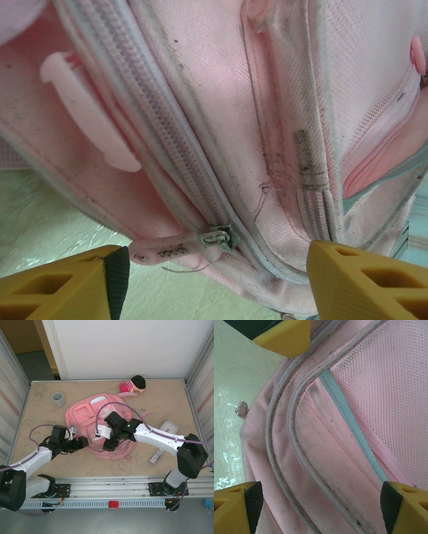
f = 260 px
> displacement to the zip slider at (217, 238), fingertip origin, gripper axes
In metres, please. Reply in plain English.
Move 0.000 m left, 0.009 m up and 0.001 m back.
